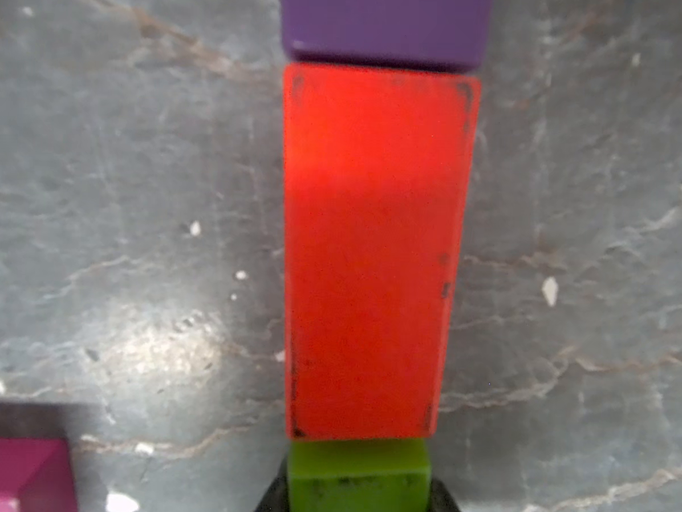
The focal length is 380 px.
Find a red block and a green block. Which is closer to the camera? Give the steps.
Red block: pixel (376, 127), depth: about 5.7 cm
Green block: pixel (357, 483), depth: about 7.8 cm
Compare the depths: 5.7 < 7.8
Closer: red block
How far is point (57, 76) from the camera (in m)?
0.064
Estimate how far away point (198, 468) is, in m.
0.091
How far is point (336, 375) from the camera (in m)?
0.069
